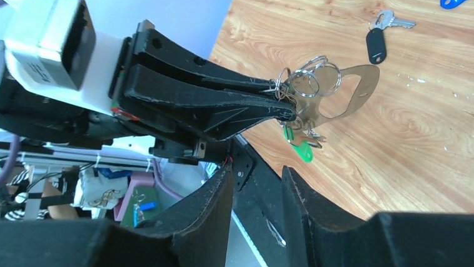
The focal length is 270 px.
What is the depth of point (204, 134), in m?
0.23
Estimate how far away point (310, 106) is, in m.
0.22
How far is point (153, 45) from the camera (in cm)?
18.9
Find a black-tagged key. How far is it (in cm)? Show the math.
Pixel: (376, 49)
Edges: (373, 28), (378, 63)
Apparent size = sqrt((378 - 373)**2 + (63 - 28)**2) = 35 px
True size ~ 4.7 cm
Distance from the camera = focal length * true size / apparent size = 270 * 4.7 / 35 = 36.3 cm
